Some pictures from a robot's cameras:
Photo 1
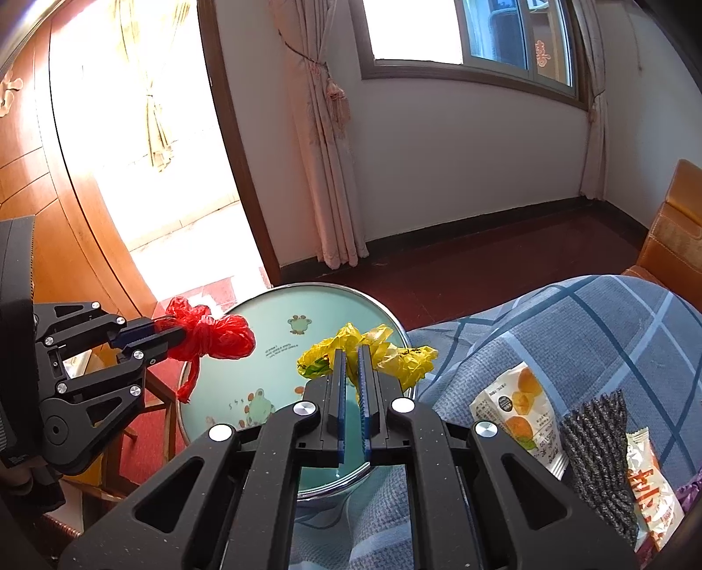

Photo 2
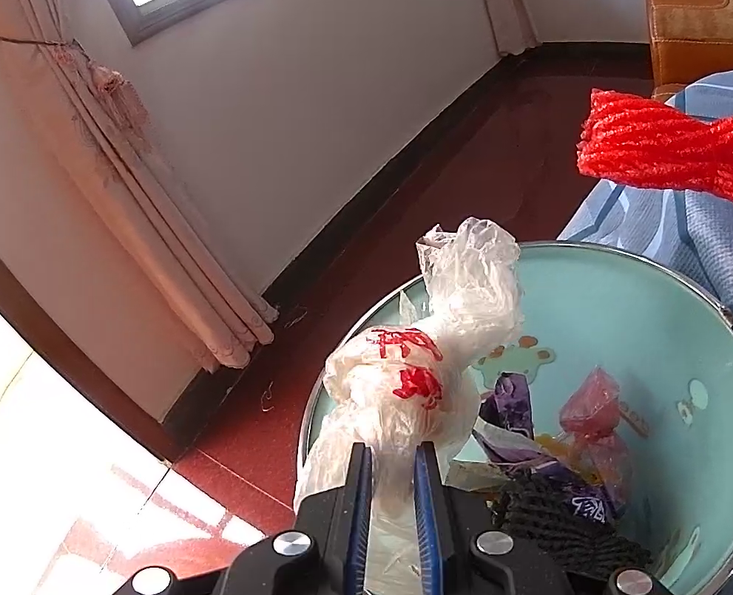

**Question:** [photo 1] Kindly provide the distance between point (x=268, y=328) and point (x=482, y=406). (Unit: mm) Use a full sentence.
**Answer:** From point (x=268, y=328) to point (x=482, y=406) it is 252 mm.

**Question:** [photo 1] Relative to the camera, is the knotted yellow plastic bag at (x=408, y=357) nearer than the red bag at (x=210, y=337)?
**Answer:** yes

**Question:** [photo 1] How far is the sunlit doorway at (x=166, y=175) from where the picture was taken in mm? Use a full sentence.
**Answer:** The range from the camera to the sunlit doorway at (x=166, y=175) is 1993 mm.

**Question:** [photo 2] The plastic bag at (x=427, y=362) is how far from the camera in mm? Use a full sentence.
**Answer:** The plastic bag at (x=427, y=362) lies at roughly 126 mm from the camera.

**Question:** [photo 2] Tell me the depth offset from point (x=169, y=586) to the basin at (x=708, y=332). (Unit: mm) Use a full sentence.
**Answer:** Along the depth axis, the basin at (x=708, y=332) lies beyond point (x=169, y=586) by 120 mm.

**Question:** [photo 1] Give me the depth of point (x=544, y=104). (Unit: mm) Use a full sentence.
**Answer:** The distance from the camera to point (x=544, y=104) is 1020 mm.

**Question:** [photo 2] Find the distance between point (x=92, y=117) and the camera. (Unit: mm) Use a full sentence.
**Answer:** Point (x=92, y=117) lies at roughly 682 mm from the camera.

